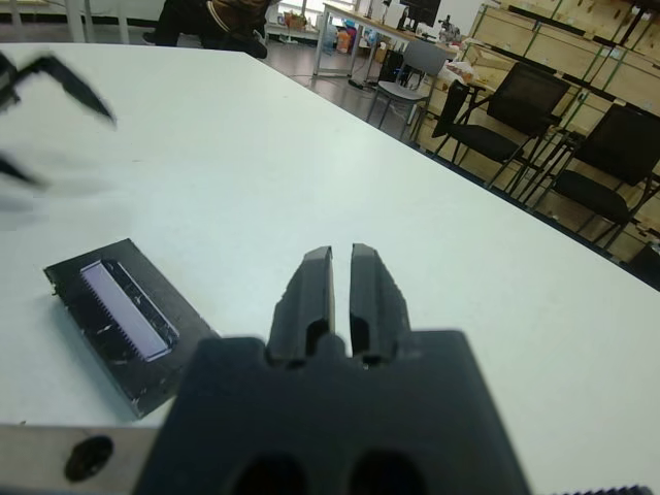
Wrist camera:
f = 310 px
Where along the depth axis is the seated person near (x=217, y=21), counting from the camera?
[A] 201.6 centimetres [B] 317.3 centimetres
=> A
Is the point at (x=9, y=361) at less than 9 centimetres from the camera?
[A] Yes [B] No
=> B
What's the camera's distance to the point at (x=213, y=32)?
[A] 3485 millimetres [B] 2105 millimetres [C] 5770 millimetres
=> B
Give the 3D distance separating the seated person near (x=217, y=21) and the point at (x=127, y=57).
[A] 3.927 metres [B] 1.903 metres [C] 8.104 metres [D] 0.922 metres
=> B
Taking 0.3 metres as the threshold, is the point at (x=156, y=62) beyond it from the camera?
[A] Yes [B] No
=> A
